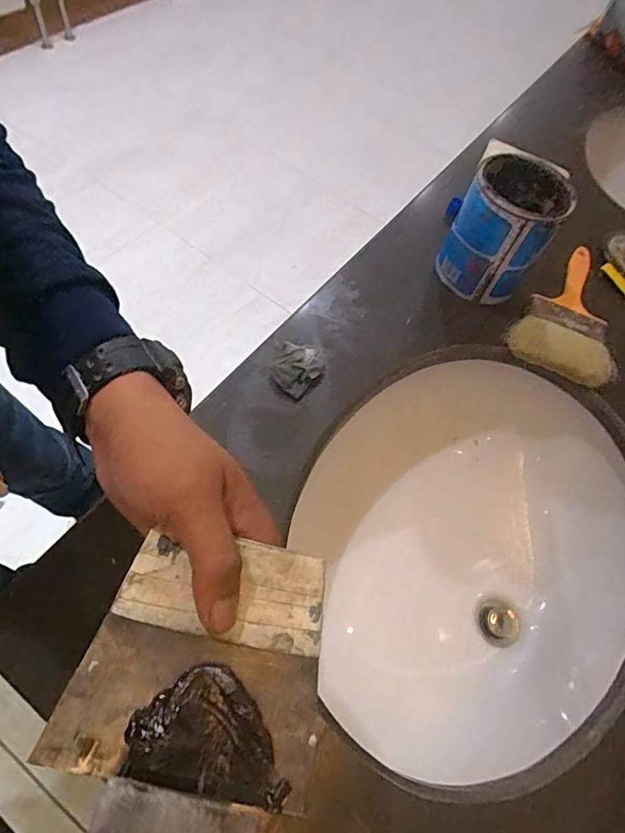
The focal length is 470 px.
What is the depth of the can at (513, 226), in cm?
55.9
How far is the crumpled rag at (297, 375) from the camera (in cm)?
49.8
